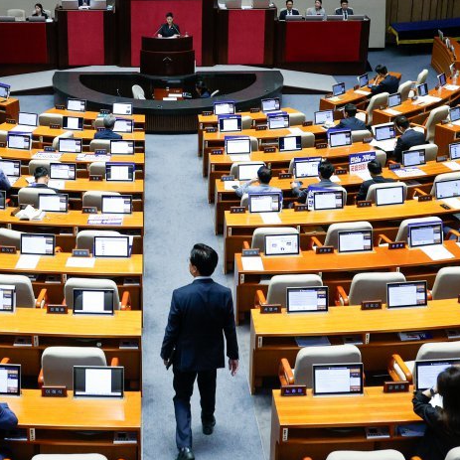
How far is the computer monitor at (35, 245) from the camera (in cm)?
776.2
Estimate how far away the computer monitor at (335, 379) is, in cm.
536.3
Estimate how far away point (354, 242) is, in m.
7.641
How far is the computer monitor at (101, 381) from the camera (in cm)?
539.8
